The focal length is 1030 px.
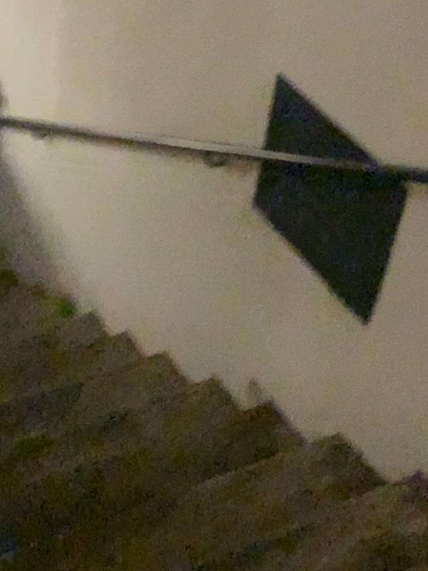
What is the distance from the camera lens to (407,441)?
9.14 feet

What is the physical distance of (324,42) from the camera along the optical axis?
2.64m

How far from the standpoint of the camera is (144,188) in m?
3.84

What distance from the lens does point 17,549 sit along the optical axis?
2640 mm

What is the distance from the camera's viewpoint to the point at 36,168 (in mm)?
4735

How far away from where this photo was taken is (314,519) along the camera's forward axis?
2.60 m

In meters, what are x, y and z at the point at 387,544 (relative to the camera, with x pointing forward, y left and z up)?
(2.43, -0.40, -0.60)

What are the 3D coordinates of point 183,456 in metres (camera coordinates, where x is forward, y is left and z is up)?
(3.05, 0.09, -0.49)

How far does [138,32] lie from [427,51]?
148 cm

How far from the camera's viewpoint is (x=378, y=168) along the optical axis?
8.48ft

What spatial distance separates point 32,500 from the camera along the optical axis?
2.85m

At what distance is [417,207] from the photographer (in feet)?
8.22

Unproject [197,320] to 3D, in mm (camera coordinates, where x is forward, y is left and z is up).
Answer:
(3662, 56, -120)
